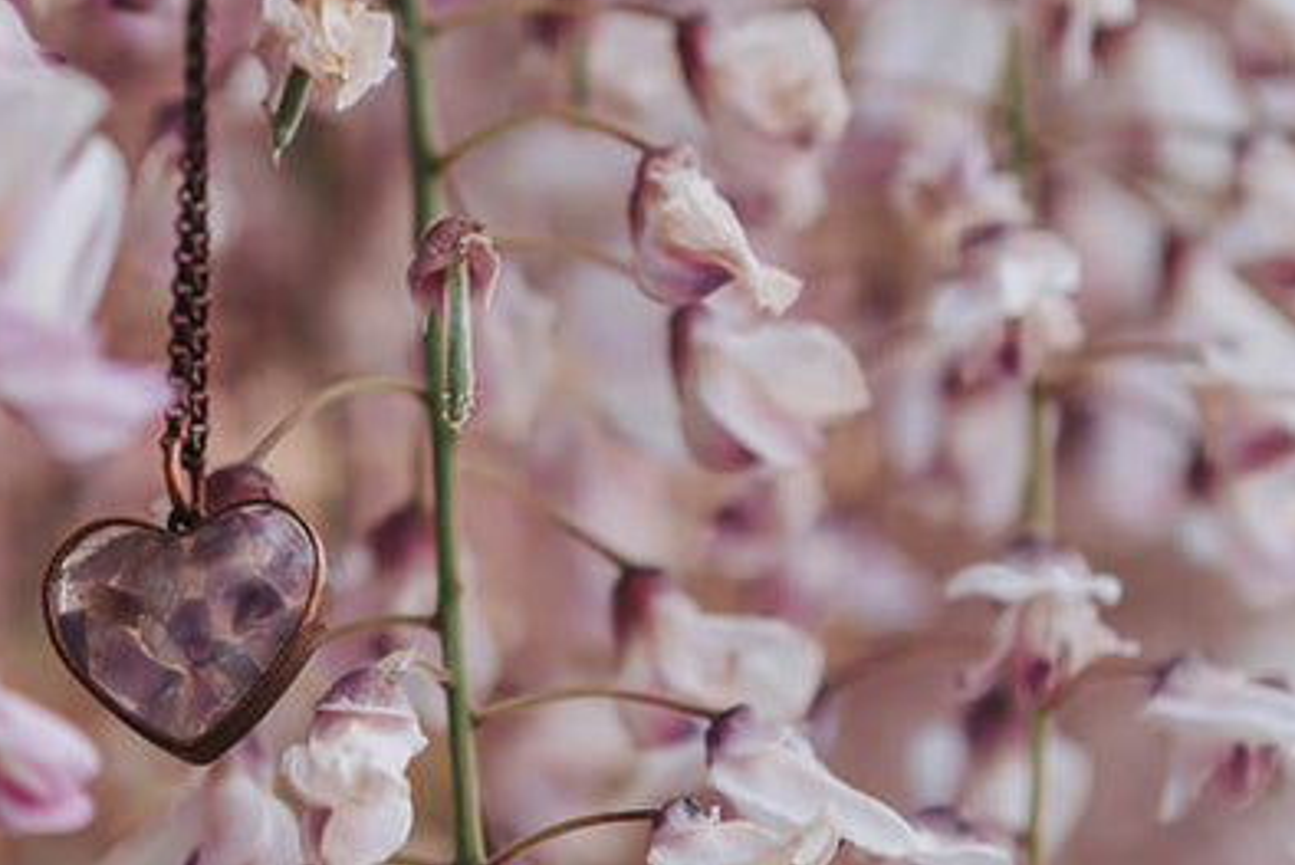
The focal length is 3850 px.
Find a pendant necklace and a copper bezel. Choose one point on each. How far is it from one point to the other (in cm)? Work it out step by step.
Pendant necklace: pixel (208, 564), depth ≈ 31.1 cm
Copper bezel: pixel (254, 689), depth ≈ 30.9 cm
Difference in the image plane ≈ 1.0 cm
Depth difference = 31.1 - 30.9 = 0.2 cm
Total distance = √(difference in the image plane² + depth difference²) = √(1.0² + 0.2²) = 1.0 cm
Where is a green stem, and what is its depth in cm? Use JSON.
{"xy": [425, 208], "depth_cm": 32.5}
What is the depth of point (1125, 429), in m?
0.367
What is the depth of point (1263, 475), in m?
0.356
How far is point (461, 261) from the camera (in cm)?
30.3
